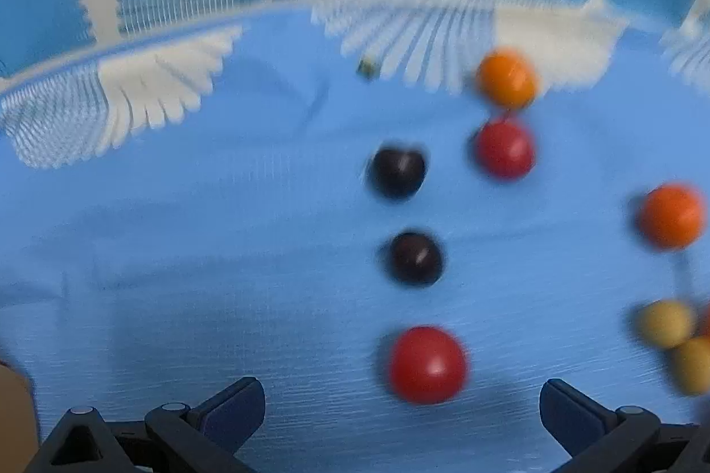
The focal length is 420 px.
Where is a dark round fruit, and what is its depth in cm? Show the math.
Location: (417, 262)
Endpoints: (389, 258), (443, 258)
Size in the image = 443 - 389 = 54 px
Actual size ≈ 2.3 cm
Depth = focal length * actual size / size in the image = 420 * 2.3 / 54 = 17.9 cm
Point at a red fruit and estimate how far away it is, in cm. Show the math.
Location: (427, 373)
Endpoints: (389, 365), (467, 365)
Size in the image = 467 - 389 = 78 px
Actual size ≈ 2.9 cm
Depth = focal length * actual size / size in the image = 420 * 2.9 / 78 = 15.6 cm
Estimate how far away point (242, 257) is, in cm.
18.8
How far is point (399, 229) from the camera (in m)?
0.20
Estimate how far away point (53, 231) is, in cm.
18.8
